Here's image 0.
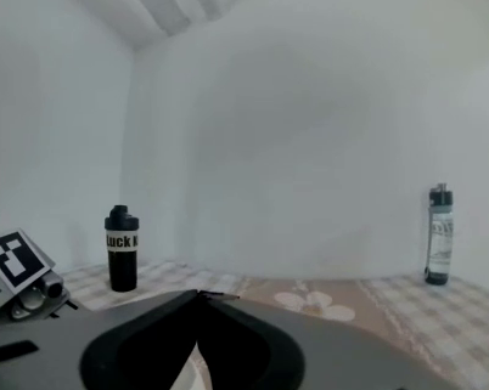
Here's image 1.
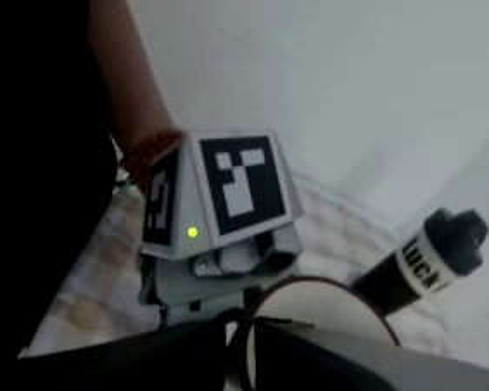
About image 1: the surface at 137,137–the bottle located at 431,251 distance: 34 cm.
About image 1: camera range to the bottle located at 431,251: 27 cm.
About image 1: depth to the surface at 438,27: 36 cm.
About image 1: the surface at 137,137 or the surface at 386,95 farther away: The surface at 386,95.
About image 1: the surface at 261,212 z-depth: 15 cm.
